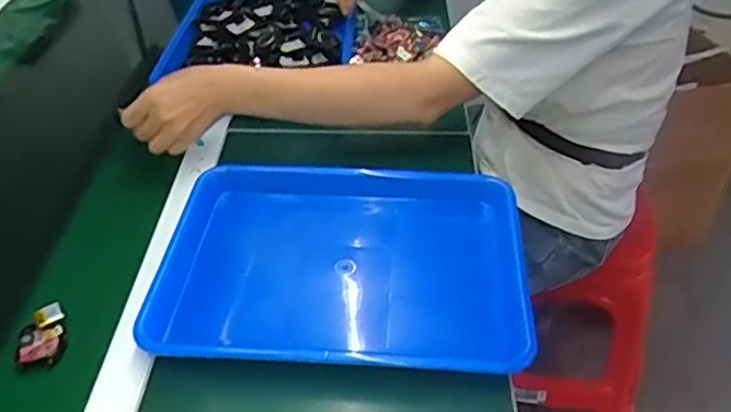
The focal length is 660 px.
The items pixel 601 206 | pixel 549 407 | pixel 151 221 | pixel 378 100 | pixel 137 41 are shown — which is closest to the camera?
pixel 151 221

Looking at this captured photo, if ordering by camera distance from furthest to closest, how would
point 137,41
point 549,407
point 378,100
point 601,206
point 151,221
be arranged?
1. point 137,41
2. point 549,407
3. point 601,206
4. point 378,100
5. point 151,221

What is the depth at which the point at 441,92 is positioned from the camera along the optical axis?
29.42 inches

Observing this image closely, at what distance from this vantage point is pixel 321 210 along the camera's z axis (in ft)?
2.311

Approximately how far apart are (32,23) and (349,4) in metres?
0.674

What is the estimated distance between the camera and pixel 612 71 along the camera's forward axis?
0.809 meters

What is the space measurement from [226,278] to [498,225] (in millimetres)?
280

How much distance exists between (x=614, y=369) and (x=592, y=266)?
312mm

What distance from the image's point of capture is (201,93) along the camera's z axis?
2.323ft

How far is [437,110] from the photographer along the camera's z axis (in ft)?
2.528

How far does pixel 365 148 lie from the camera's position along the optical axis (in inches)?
32.40

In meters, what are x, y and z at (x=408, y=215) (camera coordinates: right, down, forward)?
(0.045, 0.010, 0.701)

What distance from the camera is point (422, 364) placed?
0.523 m

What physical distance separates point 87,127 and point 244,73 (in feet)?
2.721

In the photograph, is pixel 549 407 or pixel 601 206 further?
pixel 549 407

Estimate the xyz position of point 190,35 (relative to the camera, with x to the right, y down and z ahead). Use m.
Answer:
(-0.248, -0.241, 0.944)

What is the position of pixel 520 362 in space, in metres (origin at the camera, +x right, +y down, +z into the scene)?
(0.122, 0.123, 0.521)

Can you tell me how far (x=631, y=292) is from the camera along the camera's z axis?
1.103m

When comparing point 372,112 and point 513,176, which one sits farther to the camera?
point 513,176

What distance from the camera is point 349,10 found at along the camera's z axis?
91.6 centimetres

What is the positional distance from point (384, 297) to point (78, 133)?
40.35 inches

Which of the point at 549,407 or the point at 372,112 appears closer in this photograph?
the point at 372,112

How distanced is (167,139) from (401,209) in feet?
0.874
